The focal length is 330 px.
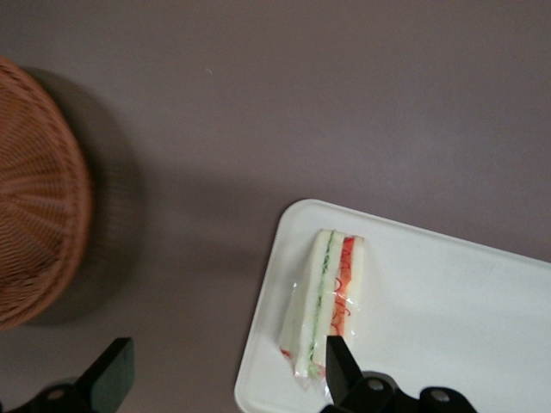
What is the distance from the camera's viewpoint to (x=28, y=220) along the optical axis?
36.5 centimetres

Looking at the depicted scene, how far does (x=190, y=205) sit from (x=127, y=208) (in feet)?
0.236

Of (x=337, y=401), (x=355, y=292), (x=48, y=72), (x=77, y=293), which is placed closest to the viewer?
(x=337, y=401)

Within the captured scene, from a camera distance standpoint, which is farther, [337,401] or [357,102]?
[357,102]

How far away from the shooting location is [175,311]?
385 millimetres

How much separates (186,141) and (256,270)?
16.0 cm

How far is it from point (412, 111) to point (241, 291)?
0.265 meters

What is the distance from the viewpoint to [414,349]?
0.365 m

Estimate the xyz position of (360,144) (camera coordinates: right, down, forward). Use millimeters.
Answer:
(86, -69, 348)

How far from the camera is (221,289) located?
0.378m

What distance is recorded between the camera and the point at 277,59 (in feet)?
1.125

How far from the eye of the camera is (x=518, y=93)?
1.084 feet

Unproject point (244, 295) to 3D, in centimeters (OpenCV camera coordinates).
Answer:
(-3.7, 9.6, 37.8)

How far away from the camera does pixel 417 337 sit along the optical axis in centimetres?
36.3

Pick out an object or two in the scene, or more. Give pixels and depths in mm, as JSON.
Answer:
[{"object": "whole wedge", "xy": [325, 301], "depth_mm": 323}, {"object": "tray", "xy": [430, 310], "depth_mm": 359}, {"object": "basket", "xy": [39, 194], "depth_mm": 360}, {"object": "table", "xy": [344, 103], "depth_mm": 344}]

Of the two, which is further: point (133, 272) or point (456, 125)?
point (133, 272)

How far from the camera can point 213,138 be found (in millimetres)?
357

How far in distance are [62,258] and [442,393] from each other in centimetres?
35.4
